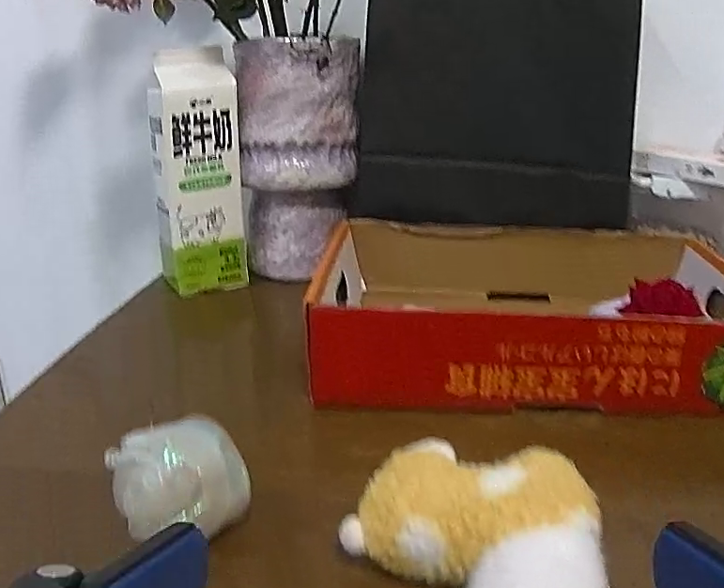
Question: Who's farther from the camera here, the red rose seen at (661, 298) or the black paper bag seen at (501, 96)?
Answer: the black paper bag

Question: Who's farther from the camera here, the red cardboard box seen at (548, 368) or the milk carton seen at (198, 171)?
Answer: the milk carton

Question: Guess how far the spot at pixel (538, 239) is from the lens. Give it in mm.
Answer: approx. 630 millimetres

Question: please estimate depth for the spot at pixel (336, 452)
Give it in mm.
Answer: approx. 403 millimetres

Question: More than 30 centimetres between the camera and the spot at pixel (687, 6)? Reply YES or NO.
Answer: YES

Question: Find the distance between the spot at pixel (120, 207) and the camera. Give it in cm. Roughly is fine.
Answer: approx. 84 centimetres

